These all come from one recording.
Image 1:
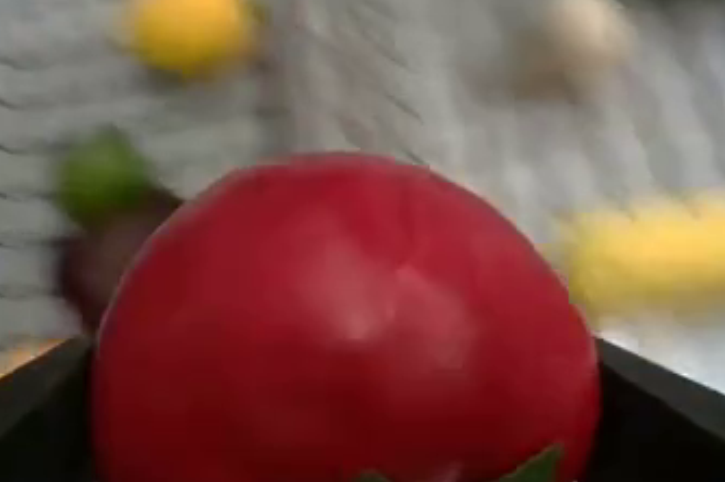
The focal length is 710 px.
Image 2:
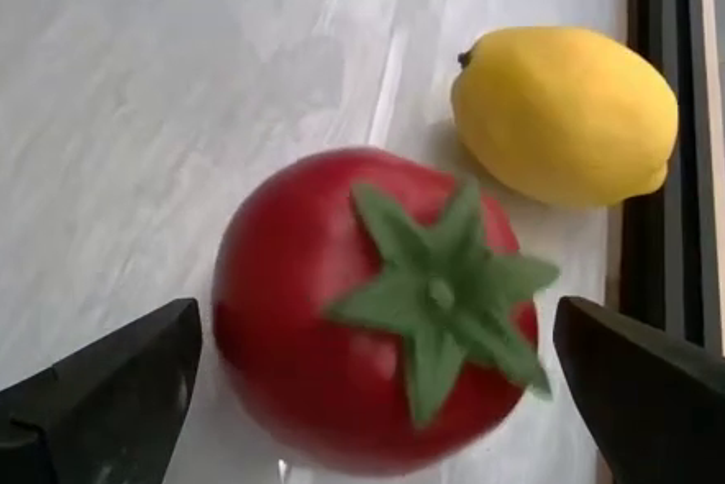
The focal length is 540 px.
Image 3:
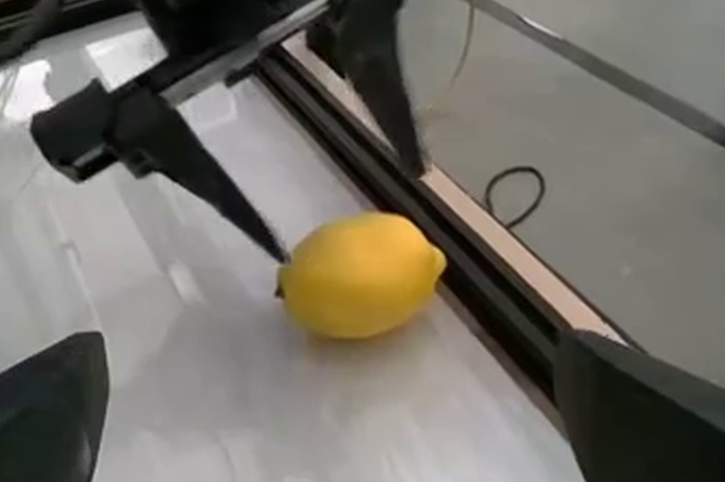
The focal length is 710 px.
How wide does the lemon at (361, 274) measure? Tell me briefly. Just about 0.06 m.
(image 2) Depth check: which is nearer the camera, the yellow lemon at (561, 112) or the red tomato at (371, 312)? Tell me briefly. The red tomato is closer to the camera.
